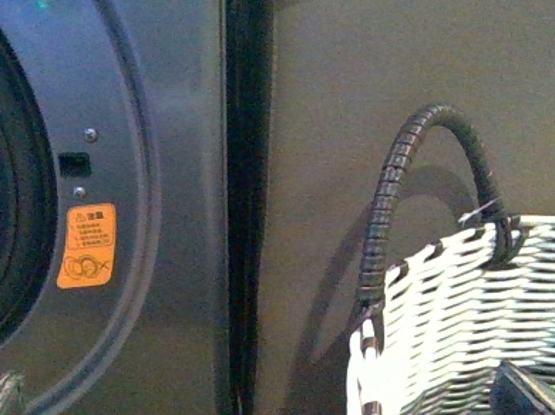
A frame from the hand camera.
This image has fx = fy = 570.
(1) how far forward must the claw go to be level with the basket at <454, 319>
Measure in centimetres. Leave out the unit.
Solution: 20.5
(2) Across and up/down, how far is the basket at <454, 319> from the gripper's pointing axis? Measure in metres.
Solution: 0.149 to the right; 0.138 down
